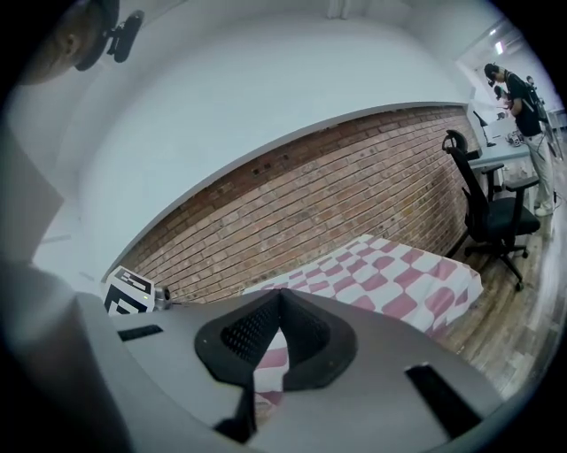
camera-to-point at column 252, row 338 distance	0.063m.
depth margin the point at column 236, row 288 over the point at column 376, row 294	0.482m.
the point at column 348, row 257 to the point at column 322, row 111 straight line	0.763m.
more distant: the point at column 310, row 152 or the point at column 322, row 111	The point at column 310, row 152.
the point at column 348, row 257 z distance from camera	0.607m.
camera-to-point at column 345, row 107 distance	0.562m.
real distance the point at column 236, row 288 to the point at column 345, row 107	1.279m.
